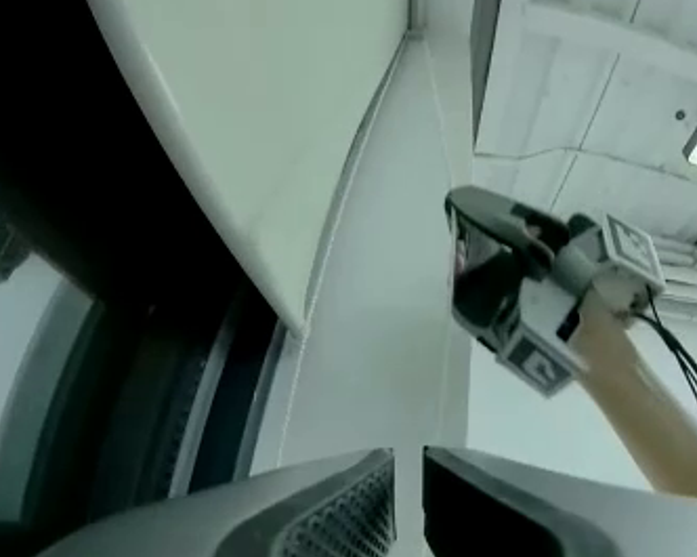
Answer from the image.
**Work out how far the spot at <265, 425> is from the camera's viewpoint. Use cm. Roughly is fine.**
Roughly 35cm.

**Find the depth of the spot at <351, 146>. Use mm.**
That's 612mm.

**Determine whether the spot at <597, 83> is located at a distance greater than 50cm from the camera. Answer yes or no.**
Yes

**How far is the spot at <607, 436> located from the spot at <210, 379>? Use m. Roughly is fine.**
Roughly 2.33m.

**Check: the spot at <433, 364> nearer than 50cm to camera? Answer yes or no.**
Yes

